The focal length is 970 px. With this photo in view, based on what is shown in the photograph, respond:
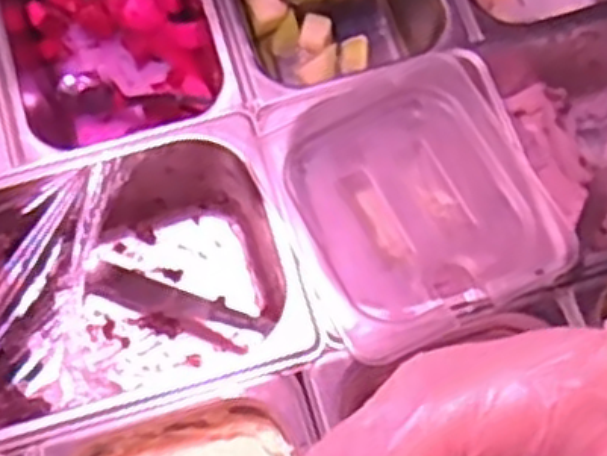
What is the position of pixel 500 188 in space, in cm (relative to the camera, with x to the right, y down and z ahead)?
(12.7, -2.5, 63.1)

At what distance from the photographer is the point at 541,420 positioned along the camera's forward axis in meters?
0.30

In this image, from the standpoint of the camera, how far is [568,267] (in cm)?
60.8

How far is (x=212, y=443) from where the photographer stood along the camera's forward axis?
2.058ft

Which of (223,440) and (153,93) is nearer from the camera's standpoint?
(223,440)

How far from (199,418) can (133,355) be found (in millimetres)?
105

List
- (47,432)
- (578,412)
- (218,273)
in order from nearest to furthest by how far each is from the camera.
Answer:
(578,412)
(47,432)
(218,273)

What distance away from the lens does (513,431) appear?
0.31m

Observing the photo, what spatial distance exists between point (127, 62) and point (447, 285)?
0.33 metres

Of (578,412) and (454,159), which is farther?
(454,159)

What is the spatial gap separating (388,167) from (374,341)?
12.1 centimetres

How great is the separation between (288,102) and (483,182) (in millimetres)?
141

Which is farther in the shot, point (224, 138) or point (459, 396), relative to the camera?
point (224, 138)

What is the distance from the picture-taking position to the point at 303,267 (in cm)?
62.0

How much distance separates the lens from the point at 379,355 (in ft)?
1.93

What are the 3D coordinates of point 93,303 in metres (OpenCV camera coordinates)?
(-0.156, 0.056, 0.715)

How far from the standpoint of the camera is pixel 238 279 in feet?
2.38

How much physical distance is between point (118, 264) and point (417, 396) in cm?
43.9

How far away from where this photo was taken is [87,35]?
783 mm

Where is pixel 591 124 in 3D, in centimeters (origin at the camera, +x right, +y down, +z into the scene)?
(22.3, -8.0, 76.0)

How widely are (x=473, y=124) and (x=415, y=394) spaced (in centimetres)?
34.0

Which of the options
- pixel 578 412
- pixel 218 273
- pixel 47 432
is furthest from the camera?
pixel 218 273

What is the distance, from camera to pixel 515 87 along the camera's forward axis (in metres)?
0.73
